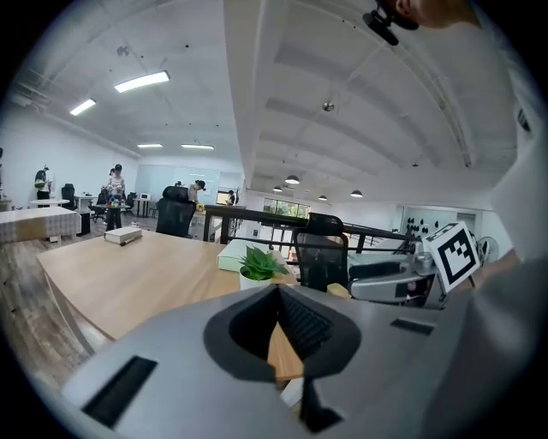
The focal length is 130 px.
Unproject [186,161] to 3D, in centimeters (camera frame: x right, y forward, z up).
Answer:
(-382.6, 463.9, 256.5)

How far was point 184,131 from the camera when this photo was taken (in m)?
3.892

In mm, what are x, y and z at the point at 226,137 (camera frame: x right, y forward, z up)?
(-1946, 4475, 3350)

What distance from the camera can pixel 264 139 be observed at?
4256 mm

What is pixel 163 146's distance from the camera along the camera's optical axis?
13.660 feet

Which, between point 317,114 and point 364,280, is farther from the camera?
point 317,114

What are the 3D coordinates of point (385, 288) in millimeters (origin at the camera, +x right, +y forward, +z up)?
(134, 117, -82)

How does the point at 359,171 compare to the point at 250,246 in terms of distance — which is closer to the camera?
the point at 250,246

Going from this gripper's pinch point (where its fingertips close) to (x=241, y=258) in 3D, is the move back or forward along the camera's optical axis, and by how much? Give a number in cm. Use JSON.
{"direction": "forward", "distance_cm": 43.0}

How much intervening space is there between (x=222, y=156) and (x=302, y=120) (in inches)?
142.50

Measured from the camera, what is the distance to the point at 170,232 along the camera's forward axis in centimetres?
135.3

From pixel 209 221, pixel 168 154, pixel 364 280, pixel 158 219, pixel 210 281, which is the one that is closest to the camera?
pixel 364 280

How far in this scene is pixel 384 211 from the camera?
4.880 metres

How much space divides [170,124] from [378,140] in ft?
23.378

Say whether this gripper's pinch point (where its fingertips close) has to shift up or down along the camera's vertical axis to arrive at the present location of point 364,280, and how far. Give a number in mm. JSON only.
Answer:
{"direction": "down", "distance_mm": 27}

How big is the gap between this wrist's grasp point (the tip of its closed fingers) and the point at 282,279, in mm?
488

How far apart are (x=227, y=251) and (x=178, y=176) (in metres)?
5.917

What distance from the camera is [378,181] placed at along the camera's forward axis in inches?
191.11

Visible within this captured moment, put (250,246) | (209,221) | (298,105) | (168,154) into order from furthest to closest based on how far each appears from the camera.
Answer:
(168,154)
(298,105)
(209,221)
(250,246)

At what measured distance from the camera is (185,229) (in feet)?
4.656

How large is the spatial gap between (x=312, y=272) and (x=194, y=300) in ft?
2.488

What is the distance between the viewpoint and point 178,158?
4.511m

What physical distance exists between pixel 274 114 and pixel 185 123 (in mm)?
3278

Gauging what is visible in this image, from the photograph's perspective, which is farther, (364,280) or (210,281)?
(210,281)

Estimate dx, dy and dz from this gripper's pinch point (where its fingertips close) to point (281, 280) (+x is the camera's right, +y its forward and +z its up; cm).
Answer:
(1.9, 42.1, -20.6)

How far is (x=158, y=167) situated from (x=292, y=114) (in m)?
5.786

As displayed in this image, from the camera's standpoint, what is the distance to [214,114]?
3.095 metres
